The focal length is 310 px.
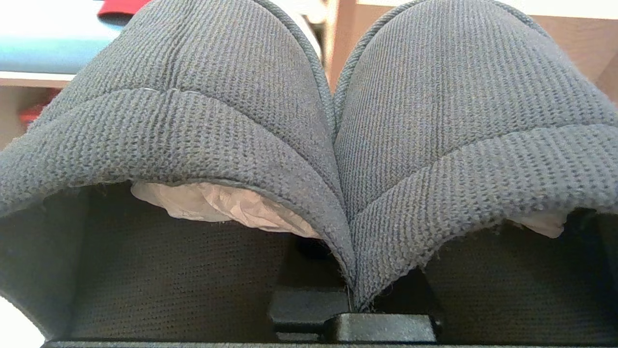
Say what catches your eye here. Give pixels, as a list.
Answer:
- slippers [309, 111]

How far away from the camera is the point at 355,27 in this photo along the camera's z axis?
667mm
